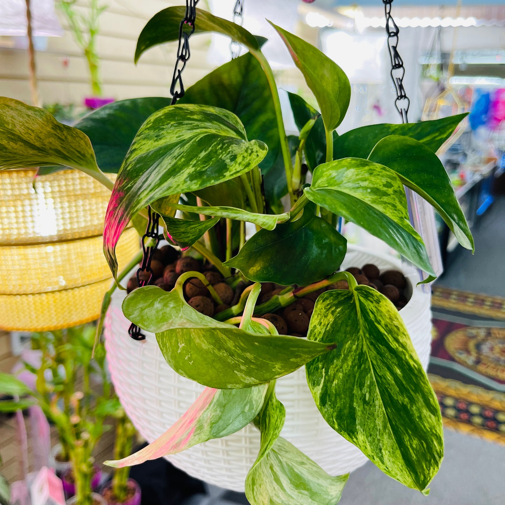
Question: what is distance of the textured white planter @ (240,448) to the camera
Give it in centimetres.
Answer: Around 45.5 cm.

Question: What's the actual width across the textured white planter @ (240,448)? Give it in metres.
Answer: Around 0.206 m.

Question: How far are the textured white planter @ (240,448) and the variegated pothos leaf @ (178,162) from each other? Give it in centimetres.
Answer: Around 19.9 cm.

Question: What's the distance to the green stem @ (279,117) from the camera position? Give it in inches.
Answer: Around 19.3 in.

